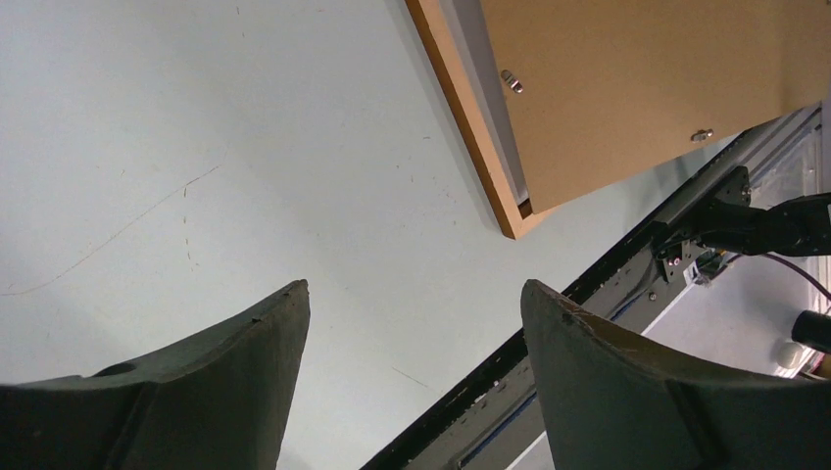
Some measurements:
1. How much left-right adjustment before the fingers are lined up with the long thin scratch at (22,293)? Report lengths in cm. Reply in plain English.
Close to 25.0 cm left.
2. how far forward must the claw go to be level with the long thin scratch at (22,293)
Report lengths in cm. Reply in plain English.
It's 6.2 cm.
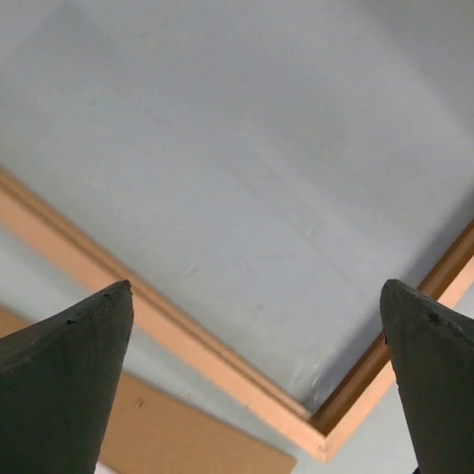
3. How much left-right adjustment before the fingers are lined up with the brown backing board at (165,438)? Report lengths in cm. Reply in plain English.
Close to 5.9 cm left.
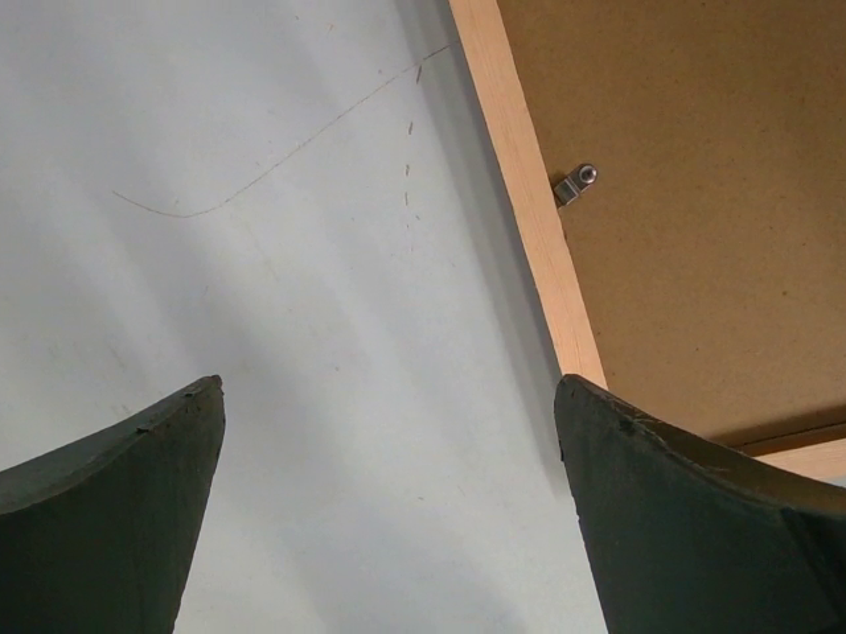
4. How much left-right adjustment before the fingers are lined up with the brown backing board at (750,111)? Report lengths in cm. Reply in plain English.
Close to 12.2 cm right.
